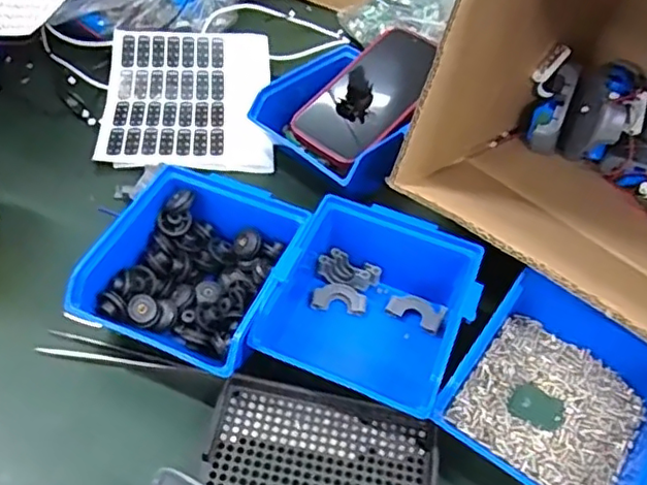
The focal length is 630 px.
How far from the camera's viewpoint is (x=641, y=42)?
0.592 metres

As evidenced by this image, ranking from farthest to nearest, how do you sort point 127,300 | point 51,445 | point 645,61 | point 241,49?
point 241,49, point 645,61, point 127,300, point 51,445

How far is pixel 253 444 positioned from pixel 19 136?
367mm

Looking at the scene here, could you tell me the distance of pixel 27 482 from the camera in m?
0.355

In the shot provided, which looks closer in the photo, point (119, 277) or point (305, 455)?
point (305, 455)

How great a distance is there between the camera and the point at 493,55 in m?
0.465

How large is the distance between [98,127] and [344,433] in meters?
0.364

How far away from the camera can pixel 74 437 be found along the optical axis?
14.86 inches

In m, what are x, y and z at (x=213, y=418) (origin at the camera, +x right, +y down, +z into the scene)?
(-0.067, 0.106, 0.378)

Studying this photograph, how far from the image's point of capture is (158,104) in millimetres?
607

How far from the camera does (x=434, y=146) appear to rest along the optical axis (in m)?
0.476

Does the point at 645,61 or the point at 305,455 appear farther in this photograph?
the point at 645,61

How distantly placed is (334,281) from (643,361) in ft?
0.683

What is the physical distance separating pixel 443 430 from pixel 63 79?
1.604 ft

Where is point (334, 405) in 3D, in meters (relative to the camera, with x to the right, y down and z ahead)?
(0.007, 0.103, 0.400)

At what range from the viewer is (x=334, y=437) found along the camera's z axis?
387mm

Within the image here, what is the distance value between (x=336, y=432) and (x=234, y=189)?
0.598 ft

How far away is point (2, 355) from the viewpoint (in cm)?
41.3

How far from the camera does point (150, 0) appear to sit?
2.181ft

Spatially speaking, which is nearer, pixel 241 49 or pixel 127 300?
pixel 127 300

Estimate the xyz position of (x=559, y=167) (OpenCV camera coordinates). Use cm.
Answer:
(20.8, -6.6, 57.2)

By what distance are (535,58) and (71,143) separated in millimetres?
408

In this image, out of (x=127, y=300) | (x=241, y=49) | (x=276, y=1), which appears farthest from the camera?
(x=276, y=1)
